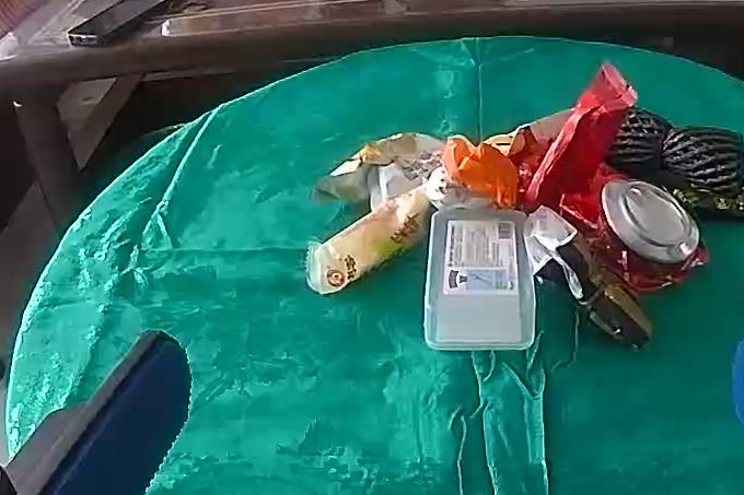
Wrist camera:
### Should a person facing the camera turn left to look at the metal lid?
yes

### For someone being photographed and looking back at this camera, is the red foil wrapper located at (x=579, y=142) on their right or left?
left

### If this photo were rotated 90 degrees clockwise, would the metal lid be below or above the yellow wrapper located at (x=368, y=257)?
below

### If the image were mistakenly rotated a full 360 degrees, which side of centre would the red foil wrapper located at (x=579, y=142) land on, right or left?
right

